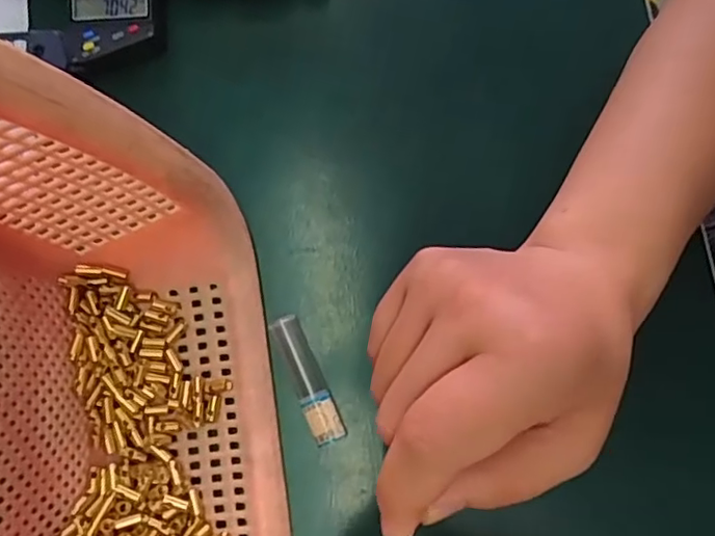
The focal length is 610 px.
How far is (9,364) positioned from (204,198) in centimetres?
8.9

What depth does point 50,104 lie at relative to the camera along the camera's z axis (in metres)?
0.170

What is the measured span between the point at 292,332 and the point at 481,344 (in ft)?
0.377

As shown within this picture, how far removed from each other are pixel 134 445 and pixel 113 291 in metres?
0.064

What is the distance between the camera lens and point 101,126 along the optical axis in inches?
7.34

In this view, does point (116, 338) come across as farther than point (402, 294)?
Yes

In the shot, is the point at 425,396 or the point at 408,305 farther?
the point at 408,305

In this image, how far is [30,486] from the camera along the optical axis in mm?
225

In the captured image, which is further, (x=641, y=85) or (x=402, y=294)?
(x=641, y=85)

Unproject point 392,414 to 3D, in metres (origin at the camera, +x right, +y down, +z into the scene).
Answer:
(0.010, 0.042, 0.177)

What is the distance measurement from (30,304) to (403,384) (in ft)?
0.489

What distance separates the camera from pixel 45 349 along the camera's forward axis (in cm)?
23.6

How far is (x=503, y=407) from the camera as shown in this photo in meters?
0.156

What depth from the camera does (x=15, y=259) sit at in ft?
0.760

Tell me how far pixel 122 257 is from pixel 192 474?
94mm

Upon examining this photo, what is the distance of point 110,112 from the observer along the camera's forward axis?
0.190 metres

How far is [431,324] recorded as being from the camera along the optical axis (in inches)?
7.05

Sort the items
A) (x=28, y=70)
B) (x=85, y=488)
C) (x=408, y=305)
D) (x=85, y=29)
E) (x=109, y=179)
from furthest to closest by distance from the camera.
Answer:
(x=85, y=29)
(x=85, y=488)
(x=109, y=179)
(x=408, y=305)
(x=28, y=70)

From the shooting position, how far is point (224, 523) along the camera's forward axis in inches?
9.78

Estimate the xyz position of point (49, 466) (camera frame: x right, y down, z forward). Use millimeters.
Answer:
(-115, 74, 232)

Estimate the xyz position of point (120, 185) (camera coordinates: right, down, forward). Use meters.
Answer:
(-0.084, -0.029, 0.219)

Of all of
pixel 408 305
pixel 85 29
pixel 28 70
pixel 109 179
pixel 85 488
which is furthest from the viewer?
pixel 85 29

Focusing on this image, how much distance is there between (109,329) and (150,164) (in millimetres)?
81
